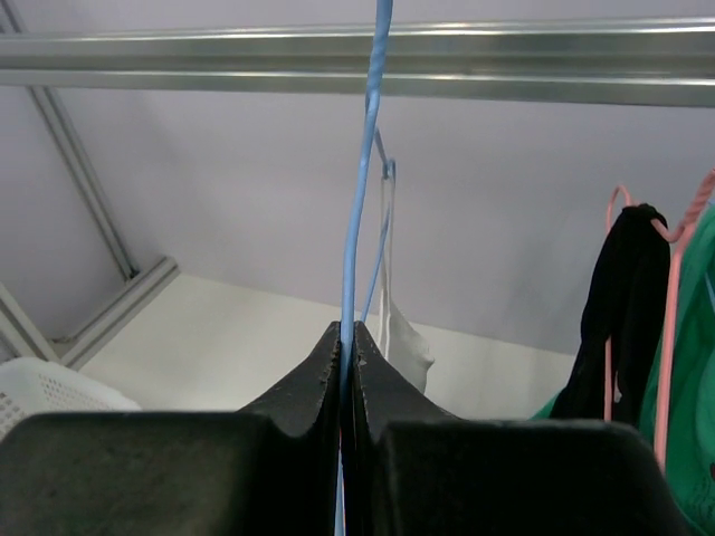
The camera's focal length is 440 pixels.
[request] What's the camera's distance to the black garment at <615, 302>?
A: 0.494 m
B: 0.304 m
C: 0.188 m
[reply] B: 0.304 m
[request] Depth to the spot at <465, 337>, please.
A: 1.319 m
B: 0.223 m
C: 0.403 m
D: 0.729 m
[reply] D: 0.729 m
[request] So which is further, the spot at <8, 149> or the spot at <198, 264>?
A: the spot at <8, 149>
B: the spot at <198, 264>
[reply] B: the spot at <198, 264>
